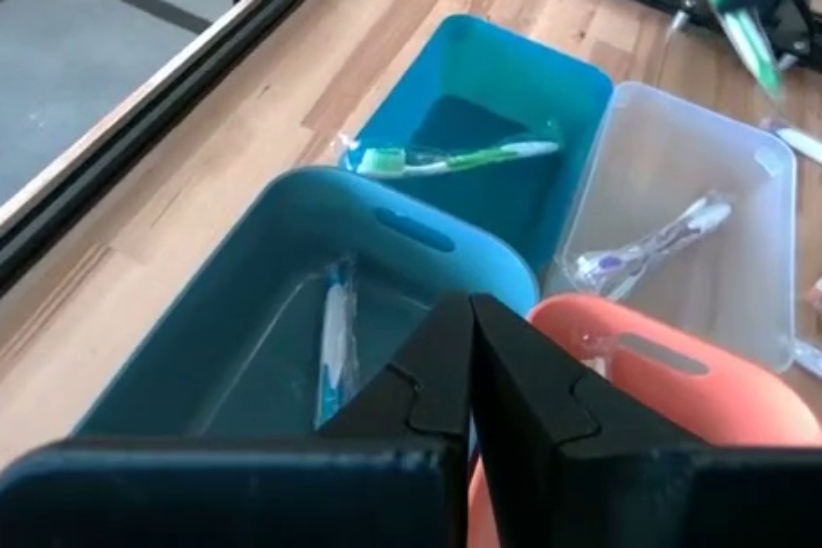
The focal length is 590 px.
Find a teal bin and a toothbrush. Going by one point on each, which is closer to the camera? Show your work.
Teal bin: pixel (219, 373), depth ≈ 29.8 cm
Toothbrush: pixel (817, 360), depth ≈ 36.5 cm
Comparison: 29.8 < 36.5
Closer to the camera: teal bin
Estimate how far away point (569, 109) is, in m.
0.428
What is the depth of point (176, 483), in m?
0.035
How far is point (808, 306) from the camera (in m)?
0.398
